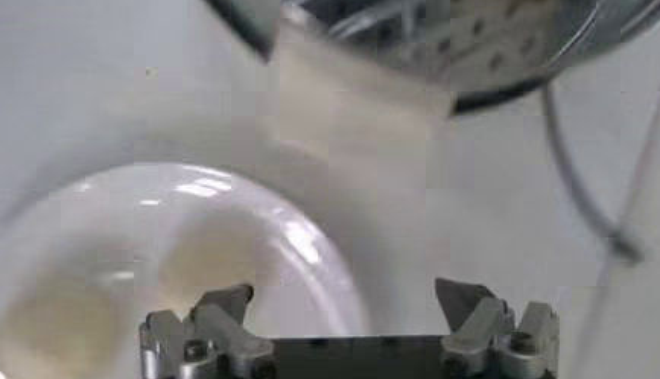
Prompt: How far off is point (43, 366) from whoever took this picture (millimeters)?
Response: 374 mm

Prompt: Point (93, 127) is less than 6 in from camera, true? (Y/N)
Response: N

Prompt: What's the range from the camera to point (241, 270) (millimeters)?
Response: 398 mm

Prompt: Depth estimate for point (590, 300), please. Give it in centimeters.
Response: 45.0 cm

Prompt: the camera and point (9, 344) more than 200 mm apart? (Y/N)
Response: Y

